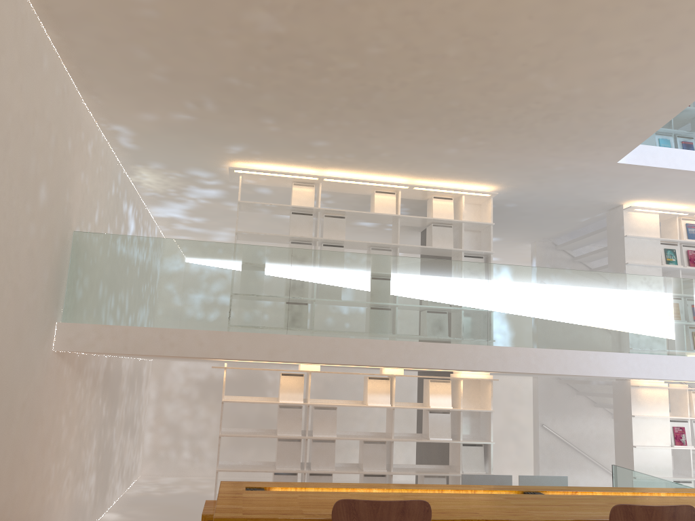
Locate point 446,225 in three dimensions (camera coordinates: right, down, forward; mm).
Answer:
(1131, -398, 6849)

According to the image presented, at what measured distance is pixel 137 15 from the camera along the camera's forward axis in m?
3.90

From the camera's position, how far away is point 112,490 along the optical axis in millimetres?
7450

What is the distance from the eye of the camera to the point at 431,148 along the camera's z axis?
572 cm

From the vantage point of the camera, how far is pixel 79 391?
18.4ft

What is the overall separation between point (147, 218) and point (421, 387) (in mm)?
4529

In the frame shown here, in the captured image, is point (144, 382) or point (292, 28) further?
point (144, 382)

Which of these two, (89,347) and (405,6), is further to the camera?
(89,347)

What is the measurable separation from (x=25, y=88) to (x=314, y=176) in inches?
123

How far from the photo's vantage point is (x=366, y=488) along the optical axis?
9.85ft

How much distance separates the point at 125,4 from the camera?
378 centimetres

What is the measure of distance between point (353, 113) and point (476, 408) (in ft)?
11.9

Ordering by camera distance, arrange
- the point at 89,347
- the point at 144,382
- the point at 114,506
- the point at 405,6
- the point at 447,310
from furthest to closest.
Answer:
1. the point at 144,382
2. the point at 114,506
3. the point at 447,310
4. the point at 89,347
5. the point at 405,6

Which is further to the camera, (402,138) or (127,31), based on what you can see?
(402,138)

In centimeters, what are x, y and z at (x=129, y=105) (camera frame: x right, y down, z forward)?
(-184, -131, 509)

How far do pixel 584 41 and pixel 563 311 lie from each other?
254 centimetres

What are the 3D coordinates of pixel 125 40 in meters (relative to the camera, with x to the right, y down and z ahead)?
(-1.53, -1.52, 4.17)

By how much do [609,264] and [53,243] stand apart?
241 inches

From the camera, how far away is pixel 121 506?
24.6 ft

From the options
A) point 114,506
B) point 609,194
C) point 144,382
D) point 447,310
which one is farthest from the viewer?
point 144,382

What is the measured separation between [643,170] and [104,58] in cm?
507

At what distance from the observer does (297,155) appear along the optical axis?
606cm

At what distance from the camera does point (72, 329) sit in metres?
4.77
